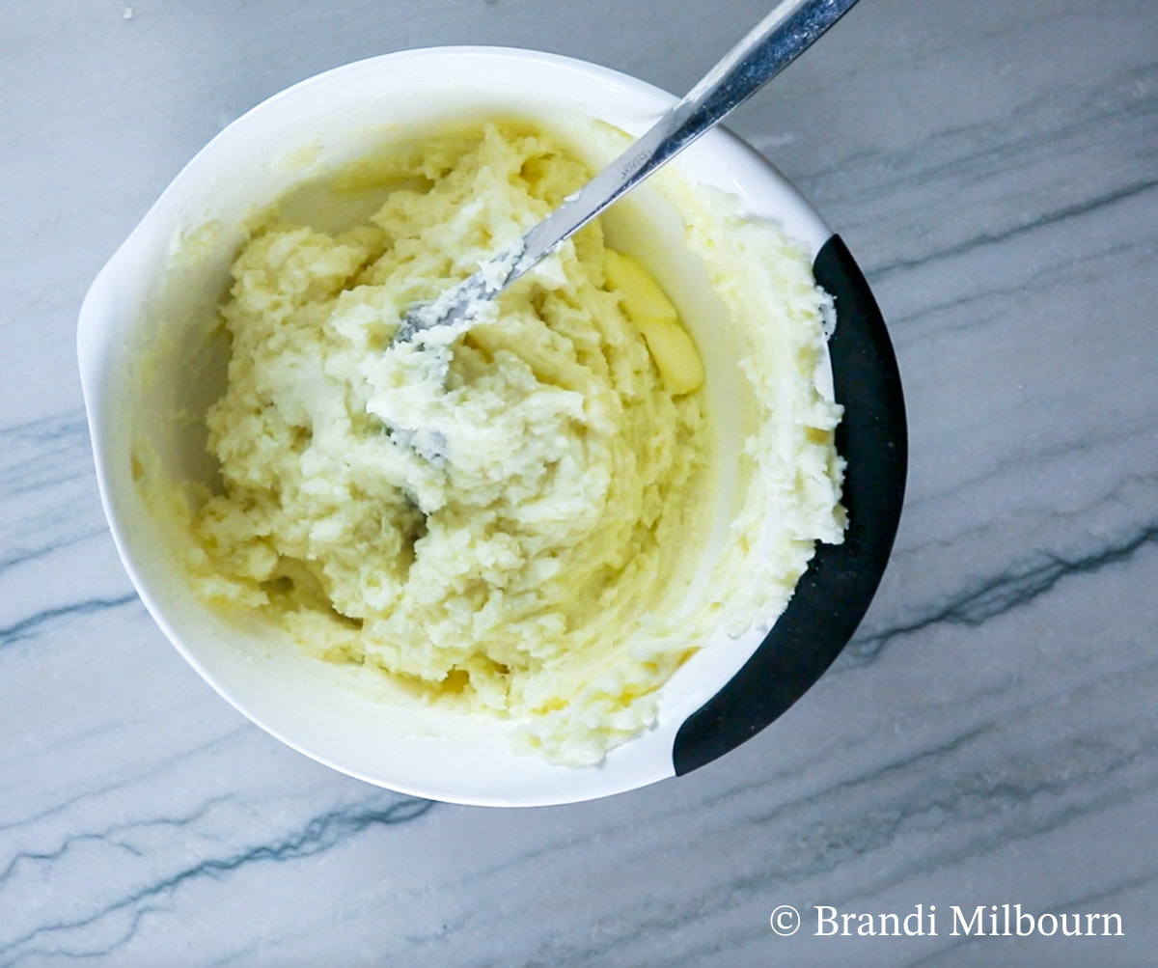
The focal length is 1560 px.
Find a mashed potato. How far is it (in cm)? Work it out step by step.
Pixel: (509, 448)
Opposite edges: (212, 406), (838, 504)
Apparent span = √((838 − 212)² + (504 − 406)²) = 634 px
True span ≈ 20.5 cm
Depth = focal length × true span ÷ apparent span = 1560 × 20.5 ÷ 634 = 50.4 cm
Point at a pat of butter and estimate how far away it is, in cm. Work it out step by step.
Pixel: (655, 323)
Opposite edges: (612, 249), (695, 389)
Apparent span = √((695 − 612)² + (389 − 249)²) = 163 px
True span ≈ 5.6 cm
Depth = focal length × true span ÷ apparent span = 1560 × 5.6 ÷ 163 = 53.6 cm
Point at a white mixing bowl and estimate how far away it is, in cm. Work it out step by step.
Pixel: (166, 383)
Opposite edges: (340, 765), (409, 53)
Apparent span = √((409 − 340)² + (765 − 53)²) = 715 px
True span ≈ 22.2 cm
Depth = focal length × true span ÷ apparent span = 1560 × 22.2 ÷ 715 = 48.4 cm
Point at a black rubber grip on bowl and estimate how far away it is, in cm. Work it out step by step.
Pixel: (834, 564)
Opposite edges: (723, 754), (875, 300)
Apparent span = √((875 − 723)² + (754 − 300)²) = 479 px
True span ≈ 14.5 cm
Depth = focal length × true span ÷ apparent span = 1560 × 14.5 ÷ 479 = 47.2 cm
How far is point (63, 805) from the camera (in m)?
0.564
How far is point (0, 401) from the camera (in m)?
0.553
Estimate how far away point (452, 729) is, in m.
0.510
